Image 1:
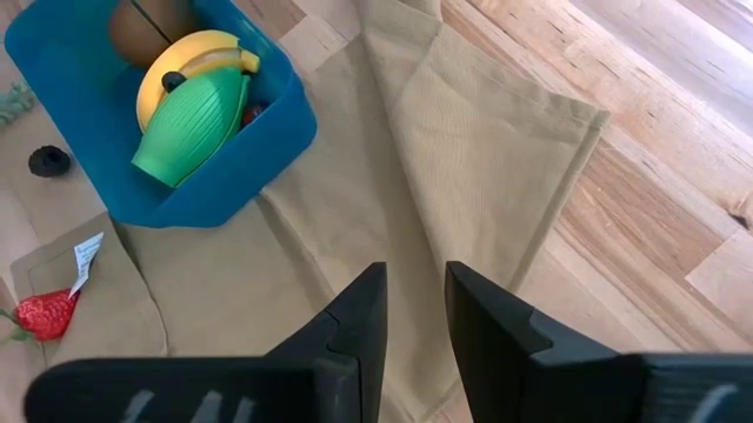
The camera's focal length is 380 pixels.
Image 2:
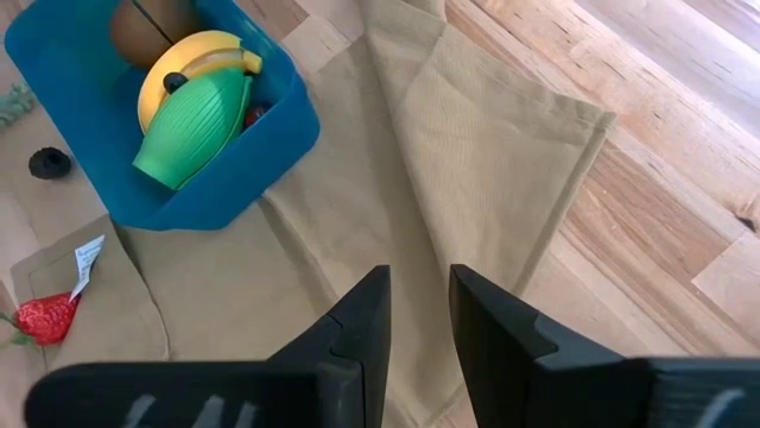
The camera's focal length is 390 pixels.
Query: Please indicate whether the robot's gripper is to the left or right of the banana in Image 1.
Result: right
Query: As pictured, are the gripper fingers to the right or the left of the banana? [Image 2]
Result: right
